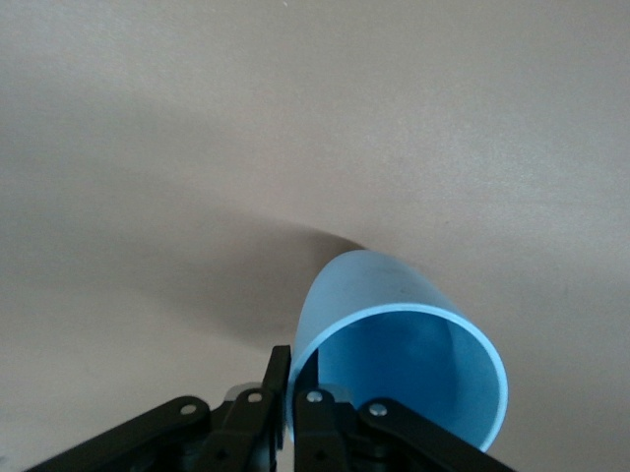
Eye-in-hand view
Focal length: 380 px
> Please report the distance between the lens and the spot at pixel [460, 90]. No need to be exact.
21 cm
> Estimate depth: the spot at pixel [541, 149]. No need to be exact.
22 cm
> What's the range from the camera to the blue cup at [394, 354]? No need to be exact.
21 cm
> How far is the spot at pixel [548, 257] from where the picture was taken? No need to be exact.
24 cm
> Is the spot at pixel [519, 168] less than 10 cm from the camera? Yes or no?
no
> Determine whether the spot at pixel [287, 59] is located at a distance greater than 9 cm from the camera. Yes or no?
yes
